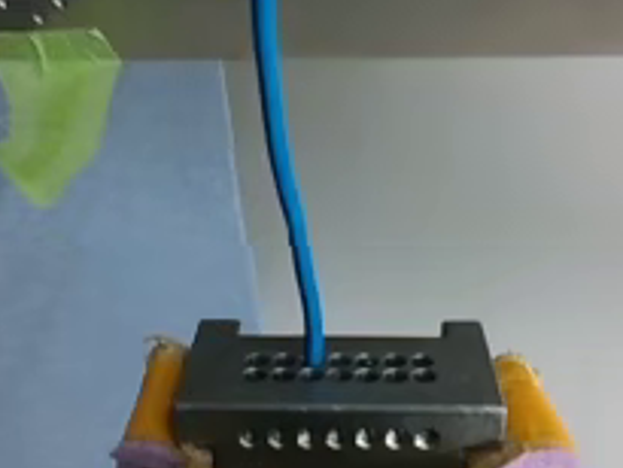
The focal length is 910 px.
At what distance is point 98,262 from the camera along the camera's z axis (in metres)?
0.680

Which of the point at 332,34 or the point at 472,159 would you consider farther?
the point at 472,159

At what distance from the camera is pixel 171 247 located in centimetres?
67.4

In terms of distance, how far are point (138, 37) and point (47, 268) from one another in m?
0.291

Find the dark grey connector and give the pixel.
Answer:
(335, 393)

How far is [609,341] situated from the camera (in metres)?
0.791

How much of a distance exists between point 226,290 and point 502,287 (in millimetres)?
262

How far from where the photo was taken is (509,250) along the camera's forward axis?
78.1 centimetres

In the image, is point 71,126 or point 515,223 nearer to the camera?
point 71,126

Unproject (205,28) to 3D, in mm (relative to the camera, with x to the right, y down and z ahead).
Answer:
(-50, -96, 430)

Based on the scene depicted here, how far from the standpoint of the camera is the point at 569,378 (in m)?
0.783

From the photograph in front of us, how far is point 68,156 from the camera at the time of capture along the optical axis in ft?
1.504

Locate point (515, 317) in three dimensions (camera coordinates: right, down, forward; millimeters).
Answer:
(183, 75, 818)

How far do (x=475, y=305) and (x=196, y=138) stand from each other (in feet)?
1.055

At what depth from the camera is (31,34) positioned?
45.6 centimetres

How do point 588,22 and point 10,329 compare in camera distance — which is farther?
point 10,329

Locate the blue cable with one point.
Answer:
[278,98]

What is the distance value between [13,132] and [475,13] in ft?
0.816

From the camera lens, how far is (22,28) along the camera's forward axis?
1.487 ft
